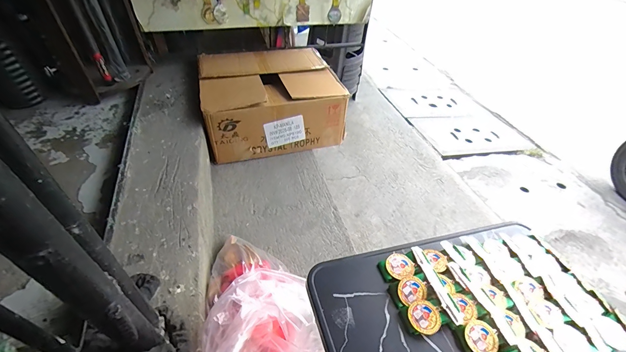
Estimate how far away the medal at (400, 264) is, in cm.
41.4
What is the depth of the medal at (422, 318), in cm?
36.1
